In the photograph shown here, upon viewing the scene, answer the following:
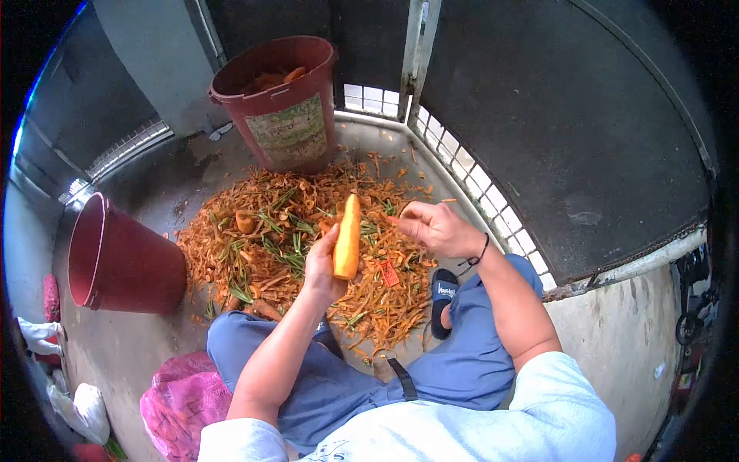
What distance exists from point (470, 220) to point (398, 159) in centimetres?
42.8

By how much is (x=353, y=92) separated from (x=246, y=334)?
3.602ft

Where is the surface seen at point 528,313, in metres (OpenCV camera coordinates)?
(0.244, 0.118, 0.280)

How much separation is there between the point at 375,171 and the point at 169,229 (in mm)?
1096

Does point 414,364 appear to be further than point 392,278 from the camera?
No

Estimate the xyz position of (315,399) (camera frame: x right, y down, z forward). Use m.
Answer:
(-0.095, 0.312, 0.360)

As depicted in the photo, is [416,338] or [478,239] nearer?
[478,239]

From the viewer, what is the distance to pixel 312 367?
0.470m

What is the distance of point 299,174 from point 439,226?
0.754 metres

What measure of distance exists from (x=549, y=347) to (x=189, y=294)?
3.938 feet

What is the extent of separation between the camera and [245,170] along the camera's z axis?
3.424 feet

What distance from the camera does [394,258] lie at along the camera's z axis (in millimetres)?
846

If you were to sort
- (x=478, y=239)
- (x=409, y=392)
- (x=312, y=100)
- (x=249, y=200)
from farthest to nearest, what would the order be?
(x=249, y=200) > (x=312, y=100) > (x=409, y=392) > (x=478, y=239)

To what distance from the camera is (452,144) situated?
113.4cm

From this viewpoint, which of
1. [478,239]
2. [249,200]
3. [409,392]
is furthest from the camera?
[249,200]

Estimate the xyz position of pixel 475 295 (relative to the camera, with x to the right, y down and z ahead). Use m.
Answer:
(0.212, 0.119, 0.414)

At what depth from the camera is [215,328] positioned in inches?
14.04

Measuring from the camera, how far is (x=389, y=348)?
0.789 metres

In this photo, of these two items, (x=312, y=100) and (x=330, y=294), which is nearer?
(x=330, y=294)

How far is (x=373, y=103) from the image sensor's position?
39.94 inches

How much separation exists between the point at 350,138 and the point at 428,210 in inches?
35.36

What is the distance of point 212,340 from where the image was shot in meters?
0.347

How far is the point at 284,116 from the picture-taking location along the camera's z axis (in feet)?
2.072
